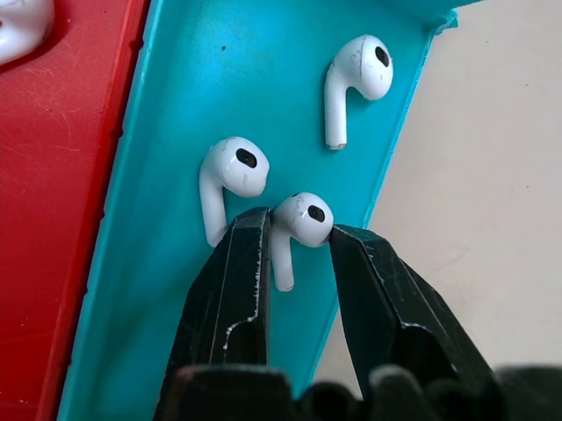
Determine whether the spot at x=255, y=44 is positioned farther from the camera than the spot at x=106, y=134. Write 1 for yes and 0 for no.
1
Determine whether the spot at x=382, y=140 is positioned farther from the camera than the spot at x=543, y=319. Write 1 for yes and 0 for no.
0
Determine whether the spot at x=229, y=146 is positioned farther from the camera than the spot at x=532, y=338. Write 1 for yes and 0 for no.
0
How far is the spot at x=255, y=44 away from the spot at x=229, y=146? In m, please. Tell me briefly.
Close to 0.029 m.
